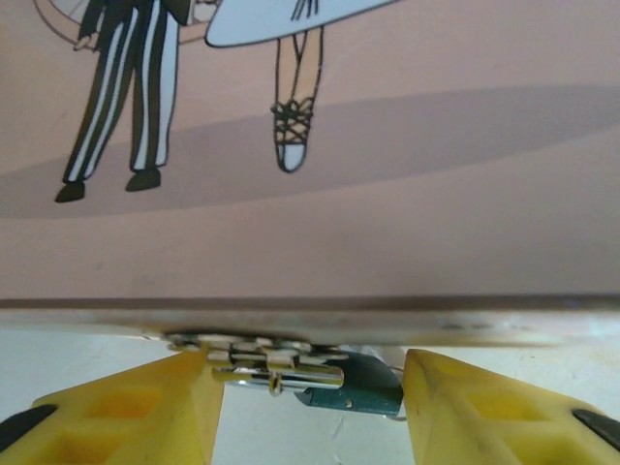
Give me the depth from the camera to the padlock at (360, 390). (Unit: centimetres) 9.4cm
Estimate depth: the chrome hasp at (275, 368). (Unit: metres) 0.082m
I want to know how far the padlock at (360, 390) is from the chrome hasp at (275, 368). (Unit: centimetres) 2.6cm
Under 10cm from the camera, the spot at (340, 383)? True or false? true
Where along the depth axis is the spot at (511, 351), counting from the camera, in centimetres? 10.8cm
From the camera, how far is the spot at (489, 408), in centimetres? 7.2cm
